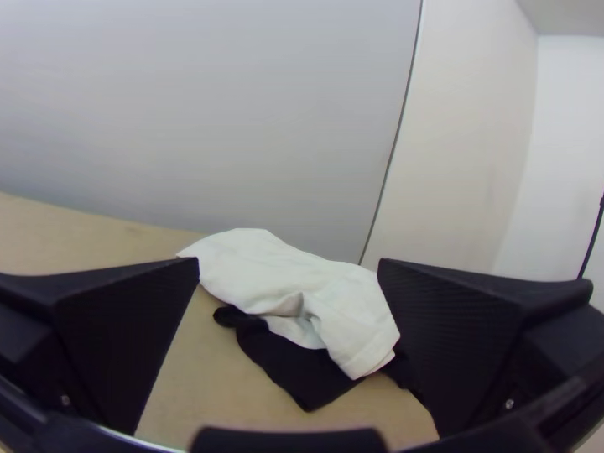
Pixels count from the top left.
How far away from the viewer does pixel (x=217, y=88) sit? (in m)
about 0.523 meters

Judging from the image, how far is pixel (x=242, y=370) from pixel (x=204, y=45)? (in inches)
about 22.4 inches

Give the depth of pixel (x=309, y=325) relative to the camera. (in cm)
about 30.7 centimeters

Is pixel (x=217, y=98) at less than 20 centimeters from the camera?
no

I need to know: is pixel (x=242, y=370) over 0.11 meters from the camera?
yes

